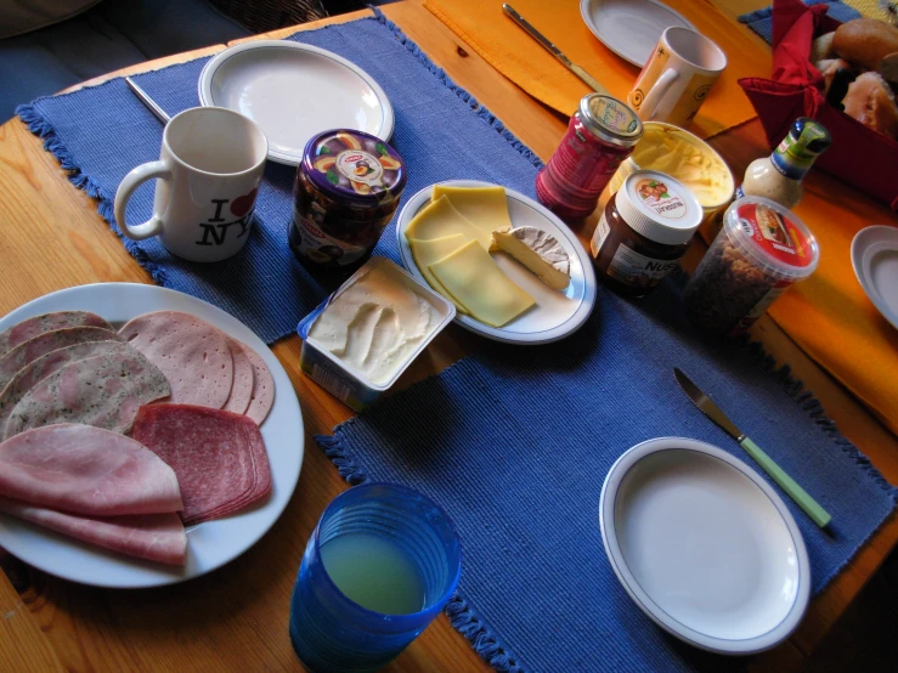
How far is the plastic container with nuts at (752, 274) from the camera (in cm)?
88.7
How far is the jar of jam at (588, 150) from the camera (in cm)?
94.1
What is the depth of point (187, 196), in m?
0.734
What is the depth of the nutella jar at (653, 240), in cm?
88.1
